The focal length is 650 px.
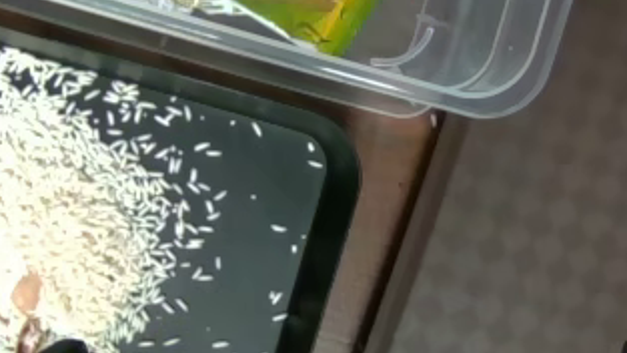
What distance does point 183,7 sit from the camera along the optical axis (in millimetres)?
247

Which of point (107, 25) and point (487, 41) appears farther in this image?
point (107, 25)

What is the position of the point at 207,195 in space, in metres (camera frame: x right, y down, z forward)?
(-0.046, 0.008, 0.289)

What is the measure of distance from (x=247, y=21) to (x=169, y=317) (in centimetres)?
13.3

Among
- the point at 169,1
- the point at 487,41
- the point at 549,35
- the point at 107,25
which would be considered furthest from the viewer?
the point at 107,25

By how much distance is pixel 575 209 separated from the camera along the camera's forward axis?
0.981ft

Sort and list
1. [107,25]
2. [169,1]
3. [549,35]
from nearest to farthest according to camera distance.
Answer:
1. [549,35]
2. [169,1]
3. [107,25]

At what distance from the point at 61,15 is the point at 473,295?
0.719 feet

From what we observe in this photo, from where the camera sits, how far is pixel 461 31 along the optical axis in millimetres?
274

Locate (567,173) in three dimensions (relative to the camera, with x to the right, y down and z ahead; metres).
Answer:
(0.119, -0.001, 0.297)

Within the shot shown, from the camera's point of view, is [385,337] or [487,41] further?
[385,337]

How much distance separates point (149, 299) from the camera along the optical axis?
0.955 feet

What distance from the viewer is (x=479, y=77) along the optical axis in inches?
7.84

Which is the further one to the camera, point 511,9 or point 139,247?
point 139,247

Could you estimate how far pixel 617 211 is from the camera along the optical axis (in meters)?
0.300

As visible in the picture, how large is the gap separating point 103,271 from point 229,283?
54 millimetres

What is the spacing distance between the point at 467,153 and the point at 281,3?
10.9cm

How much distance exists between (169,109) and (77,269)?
79 millimetres

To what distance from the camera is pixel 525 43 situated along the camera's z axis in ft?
0.617

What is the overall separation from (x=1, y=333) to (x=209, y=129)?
0.406ft

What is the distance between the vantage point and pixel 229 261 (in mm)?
292

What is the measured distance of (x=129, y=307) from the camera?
291 mm

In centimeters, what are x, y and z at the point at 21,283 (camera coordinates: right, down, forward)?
(-12.4, 4.5, 28.7)
